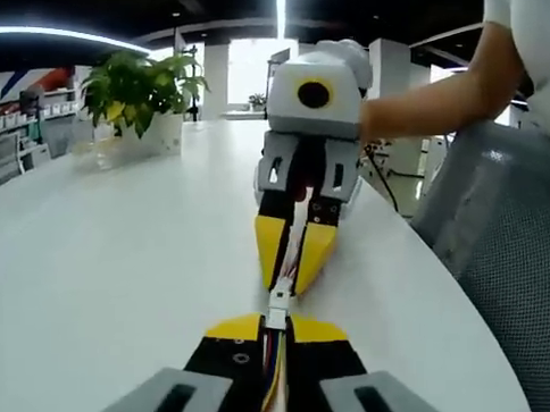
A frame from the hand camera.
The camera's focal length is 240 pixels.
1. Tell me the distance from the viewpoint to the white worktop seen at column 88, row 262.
18.7 cm
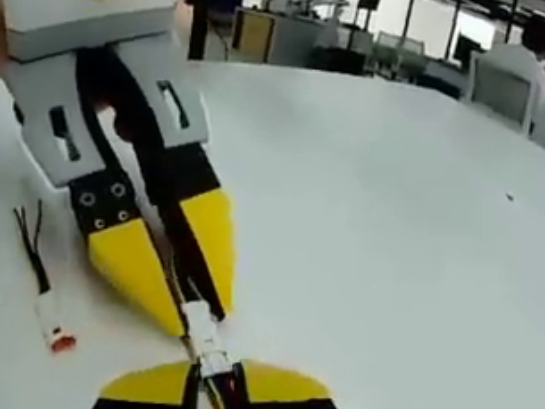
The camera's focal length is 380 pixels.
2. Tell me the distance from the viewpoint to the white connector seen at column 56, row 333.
11.6 cm
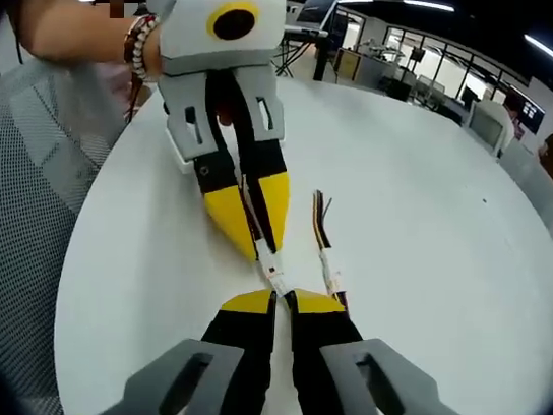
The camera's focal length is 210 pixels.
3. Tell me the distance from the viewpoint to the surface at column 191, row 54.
8.9 cm
